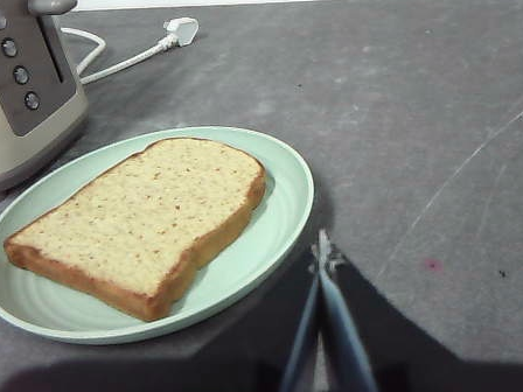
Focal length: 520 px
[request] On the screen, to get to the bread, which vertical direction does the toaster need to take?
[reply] down
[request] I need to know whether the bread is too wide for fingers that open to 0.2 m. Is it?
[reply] nope
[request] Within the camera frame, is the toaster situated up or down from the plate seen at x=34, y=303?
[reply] up
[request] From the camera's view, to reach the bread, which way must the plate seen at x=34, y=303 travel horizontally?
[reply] right
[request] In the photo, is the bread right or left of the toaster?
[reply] right
